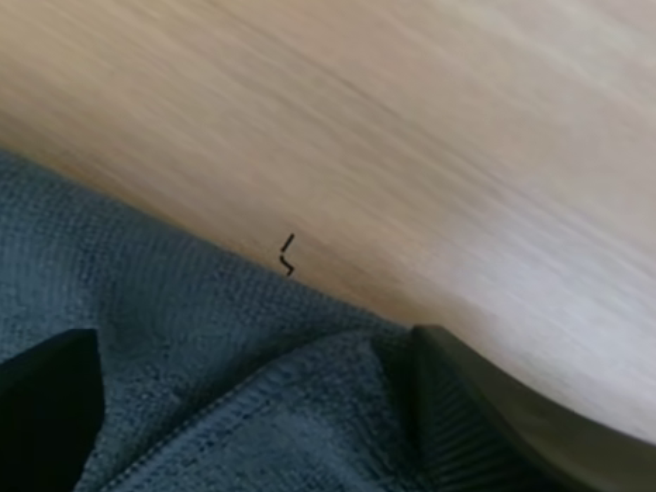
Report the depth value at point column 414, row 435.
Approximately 12 centimeters.
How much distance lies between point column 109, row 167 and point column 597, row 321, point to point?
Approximately 12 centimeters.
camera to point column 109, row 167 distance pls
Approximately 13 centimeters.
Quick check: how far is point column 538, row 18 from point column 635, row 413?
Approximately 9 centimeters.
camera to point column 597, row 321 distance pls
Approximately 13 centimeters.
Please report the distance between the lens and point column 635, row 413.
Approximately 13 centimeters.
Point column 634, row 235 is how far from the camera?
Approximately 12 centimeters.
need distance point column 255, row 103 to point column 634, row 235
Approximately 9 centimeters.
